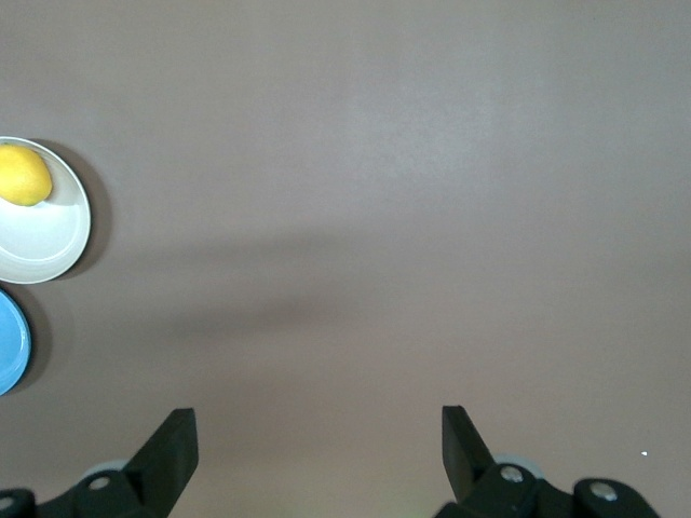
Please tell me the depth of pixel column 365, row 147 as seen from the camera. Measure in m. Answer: 0.576 meters
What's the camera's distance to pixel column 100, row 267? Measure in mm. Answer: 612 millimeters
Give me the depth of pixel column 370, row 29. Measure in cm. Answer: 54.8 centimeters
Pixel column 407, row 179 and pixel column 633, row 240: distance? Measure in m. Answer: 0.338 meters
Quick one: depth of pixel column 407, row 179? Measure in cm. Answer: 58.3 centimeters
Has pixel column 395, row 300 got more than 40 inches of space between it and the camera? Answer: no
